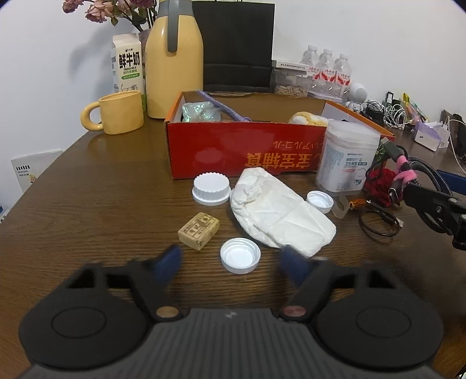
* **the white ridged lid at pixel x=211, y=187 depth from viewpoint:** 8in
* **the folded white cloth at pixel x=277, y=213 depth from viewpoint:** 7in
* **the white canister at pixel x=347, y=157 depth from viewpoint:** 8in
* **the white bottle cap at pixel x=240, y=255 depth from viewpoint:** 6in
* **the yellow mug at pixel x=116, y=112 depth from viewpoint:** 14in
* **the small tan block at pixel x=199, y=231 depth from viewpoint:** 7in
